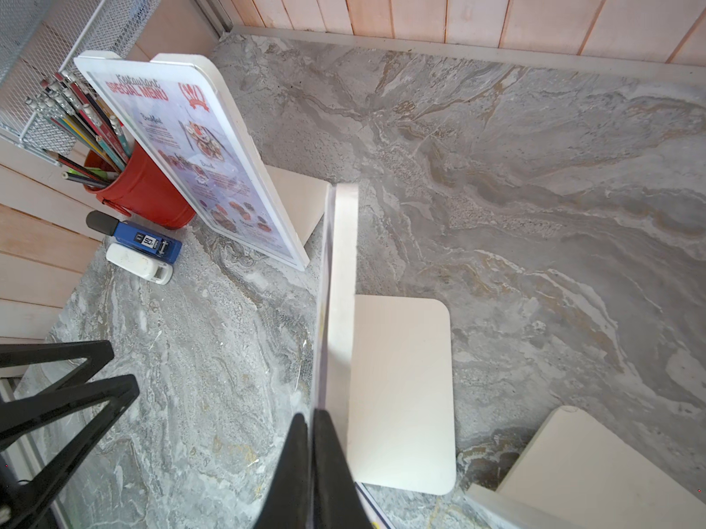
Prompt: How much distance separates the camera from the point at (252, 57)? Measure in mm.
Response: 474 millimetres.

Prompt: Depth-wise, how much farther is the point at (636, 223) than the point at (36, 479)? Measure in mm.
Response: 151 millimetres.

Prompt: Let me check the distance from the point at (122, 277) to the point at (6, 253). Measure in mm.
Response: 189 millimetres.

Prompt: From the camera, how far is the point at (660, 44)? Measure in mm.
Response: 314 millimetres.

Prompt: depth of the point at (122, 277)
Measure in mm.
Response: 431 millimetres.

